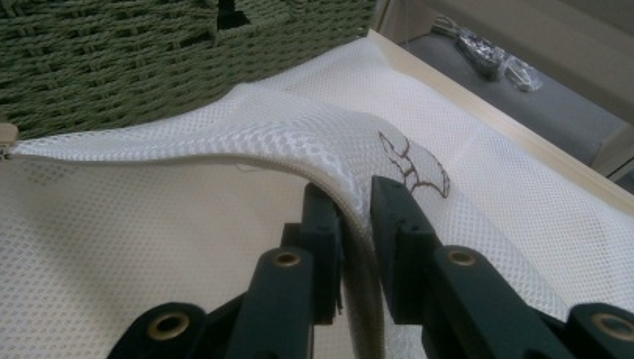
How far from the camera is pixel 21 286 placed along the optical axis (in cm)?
18.8

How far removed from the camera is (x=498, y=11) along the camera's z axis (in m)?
1.139

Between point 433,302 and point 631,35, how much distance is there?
4.219ft

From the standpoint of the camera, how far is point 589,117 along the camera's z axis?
4.964 feet

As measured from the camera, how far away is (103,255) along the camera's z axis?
0.208 metres

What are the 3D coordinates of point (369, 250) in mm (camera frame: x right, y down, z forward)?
(14, 20, 93)

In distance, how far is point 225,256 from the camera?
225mm

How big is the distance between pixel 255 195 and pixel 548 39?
122.4 cm

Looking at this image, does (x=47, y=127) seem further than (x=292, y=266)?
Yes

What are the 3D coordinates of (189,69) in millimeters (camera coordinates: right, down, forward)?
(-102, -88, 273)

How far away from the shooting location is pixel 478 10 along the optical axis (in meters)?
1.183

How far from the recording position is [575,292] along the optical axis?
0.264 meters

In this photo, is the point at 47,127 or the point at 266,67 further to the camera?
the point at 266,67

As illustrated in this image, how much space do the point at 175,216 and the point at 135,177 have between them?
0.149 feet

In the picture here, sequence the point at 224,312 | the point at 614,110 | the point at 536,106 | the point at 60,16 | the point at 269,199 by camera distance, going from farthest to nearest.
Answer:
1. the point at 536,106
2. the point at 614,110
3. the point at 269,199
4. the point at 60,16
5. the point at 224,312

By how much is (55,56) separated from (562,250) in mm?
400

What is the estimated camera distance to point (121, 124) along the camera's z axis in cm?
25.4

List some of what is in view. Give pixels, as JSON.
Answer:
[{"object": "mesh bag", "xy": [185, 141]}]
